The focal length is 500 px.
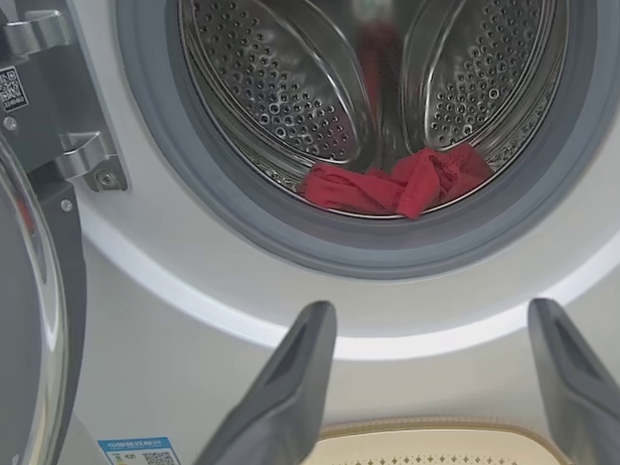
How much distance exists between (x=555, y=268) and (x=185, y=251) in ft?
0.92

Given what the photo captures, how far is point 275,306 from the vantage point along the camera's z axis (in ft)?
1.31

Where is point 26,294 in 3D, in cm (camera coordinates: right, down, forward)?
(-10.5, 2.4, 21.1)

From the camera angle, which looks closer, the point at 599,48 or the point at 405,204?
the point at 599,48

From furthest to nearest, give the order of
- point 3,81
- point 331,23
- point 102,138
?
point 331,23
point 102,138
point 3,81

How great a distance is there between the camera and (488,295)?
0.38m

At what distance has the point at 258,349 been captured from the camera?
1.312ft

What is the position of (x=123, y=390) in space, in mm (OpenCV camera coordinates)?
(-145, 127, 433)

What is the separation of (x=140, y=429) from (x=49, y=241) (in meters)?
0.31

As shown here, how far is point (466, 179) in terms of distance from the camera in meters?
0.41

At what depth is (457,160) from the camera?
0.41 m

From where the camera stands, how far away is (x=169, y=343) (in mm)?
401

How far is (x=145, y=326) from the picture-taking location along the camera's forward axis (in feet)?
1.29

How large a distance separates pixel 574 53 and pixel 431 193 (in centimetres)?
15.6

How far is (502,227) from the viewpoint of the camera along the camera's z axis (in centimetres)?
34.2

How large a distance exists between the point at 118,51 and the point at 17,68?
57mm

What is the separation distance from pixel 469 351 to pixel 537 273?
87mm

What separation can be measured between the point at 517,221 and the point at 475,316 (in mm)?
95

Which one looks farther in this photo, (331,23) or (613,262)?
(331,23)

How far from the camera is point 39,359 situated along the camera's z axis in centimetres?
21.5

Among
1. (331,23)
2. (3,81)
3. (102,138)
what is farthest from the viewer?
(331,23)

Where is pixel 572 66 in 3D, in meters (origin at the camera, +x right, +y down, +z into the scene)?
(0.175, -0.112, 0.299)
